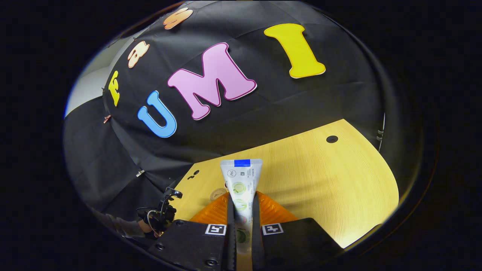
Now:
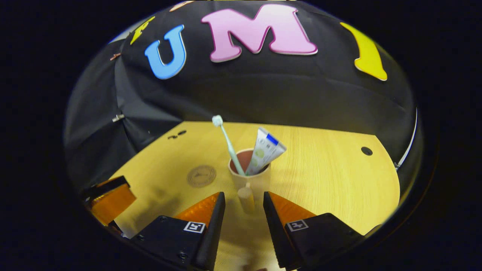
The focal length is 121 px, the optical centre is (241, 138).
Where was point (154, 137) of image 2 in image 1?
[176, 181]
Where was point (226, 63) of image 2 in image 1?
[204, 118]
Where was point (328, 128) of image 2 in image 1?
[296, 133]
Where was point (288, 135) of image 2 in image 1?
[267, 150]
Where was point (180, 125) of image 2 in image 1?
[193, 167]
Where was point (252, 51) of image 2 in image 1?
[216, 105]
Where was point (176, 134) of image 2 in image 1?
[192, 175]
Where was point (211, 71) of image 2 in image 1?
[197, 126]
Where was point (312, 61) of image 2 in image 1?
[257, 95]
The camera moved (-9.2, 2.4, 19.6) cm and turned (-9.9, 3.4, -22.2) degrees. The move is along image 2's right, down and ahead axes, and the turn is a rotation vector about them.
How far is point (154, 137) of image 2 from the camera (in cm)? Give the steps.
In image 1: (176, 181)
Lens distortion: too large to triangulate
Depth by eye ≈ 79.4 cm
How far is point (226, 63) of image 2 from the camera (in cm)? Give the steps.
In image 1: (204, 118)
Lens distortion: too large to triangulate
Depth by eye ≈ 35.7 cm
